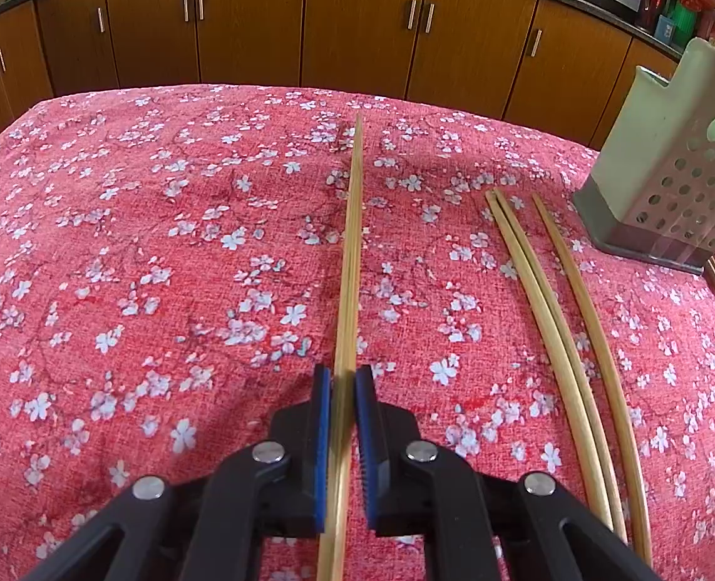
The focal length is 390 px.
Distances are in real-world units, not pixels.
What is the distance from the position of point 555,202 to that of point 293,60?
1.223m

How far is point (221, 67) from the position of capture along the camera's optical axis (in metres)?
1.146

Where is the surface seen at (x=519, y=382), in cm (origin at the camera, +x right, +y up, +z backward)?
(6.4, -3.6, -13.8)

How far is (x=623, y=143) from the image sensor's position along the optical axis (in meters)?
0.173

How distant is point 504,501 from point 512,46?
1.396 m

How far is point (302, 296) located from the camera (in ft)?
0.491

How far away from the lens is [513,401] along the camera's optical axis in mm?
133

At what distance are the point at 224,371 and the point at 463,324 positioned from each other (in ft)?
0.307

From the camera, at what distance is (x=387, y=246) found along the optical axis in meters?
0.173

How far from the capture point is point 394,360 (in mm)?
138

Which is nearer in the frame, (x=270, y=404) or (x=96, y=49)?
(x=270, y=404)

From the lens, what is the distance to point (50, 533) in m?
0.075

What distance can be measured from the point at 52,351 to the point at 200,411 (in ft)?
0.230

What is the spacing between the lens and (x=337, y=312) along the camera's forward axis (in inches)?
5.80

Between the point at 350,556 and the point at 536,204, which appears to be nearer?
the point at 350,556

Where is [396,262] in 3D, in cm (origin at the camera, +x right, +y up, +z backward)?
(1.7, 1.2, -16.8)

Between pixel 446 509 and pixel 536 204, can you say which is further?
pixel 536 204

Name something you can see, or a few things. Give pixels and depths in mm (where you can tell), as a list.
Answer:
- bamboo chopstick [352, 253]: 162 mm
- grey-green perforated utensil holder [685, 171]
